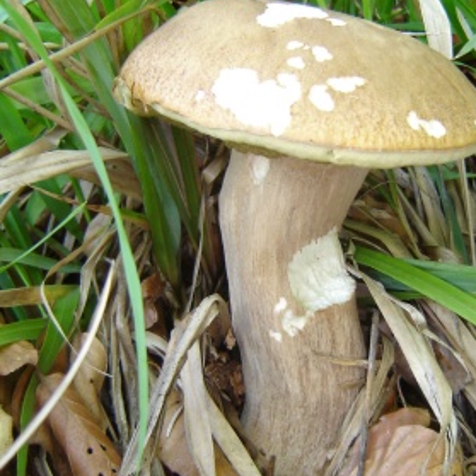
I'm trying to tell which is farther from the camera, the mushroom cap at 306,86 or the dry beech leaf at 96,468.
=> Comparing the mushroom cap at 306,86 with the dry beech leaf at 96,468, the object at greater depth is the dry beech leaf.
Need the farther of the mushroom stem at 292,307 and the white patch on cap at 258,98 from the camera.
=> In this photo, of the mushroom stem at 292,307 and the white patch on cap at 258,98, the more distant one is the mushroom stem.
